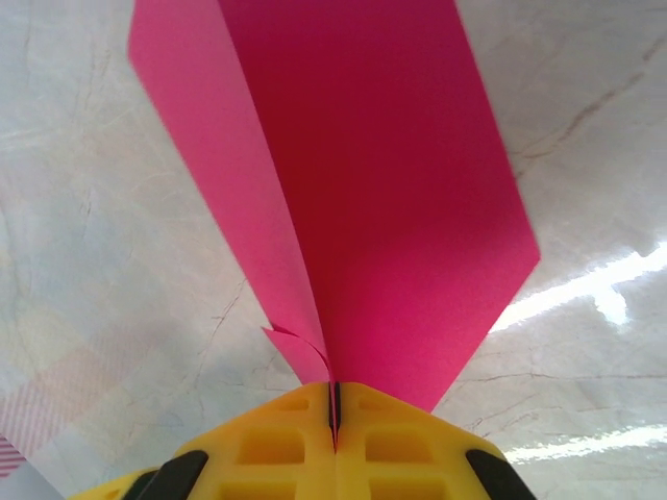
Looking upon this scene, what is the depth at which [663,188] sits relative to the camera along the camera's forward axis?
85 mm

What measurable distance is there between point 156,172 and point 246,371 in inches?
3.79

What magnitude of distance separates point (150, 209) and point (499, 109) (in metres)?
0.134

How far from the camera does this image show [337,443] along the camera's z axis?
0.065m

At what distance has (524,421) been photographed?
5.11 inches

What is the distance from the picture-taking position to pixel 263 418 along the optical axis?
0.241ft

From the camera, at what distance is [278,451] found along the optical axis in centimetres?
7.2

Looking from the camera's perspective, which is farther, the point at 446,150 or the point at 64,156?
the point at 64,156

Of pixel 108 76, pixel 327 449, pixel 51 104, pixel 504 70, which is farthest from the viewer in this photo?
pixel 51 104

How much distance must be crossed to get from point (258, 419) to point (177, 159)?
10.5 centimetres

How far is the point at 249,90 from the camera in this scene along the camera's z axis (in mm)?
113

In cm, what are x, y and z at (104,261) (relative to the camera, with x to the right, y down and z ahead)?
(-11.1, 0.5, 20.1)

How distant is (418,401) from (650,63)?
4.37 inches

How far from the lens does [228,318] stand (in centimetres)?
17.6

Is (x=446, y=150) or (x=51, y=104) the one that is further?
(x=51, y=104)

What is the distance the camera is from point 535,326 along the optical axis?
0.370ft

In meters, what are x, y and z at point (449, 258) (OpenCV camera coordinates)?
(0.033, 0.002, 0.111)
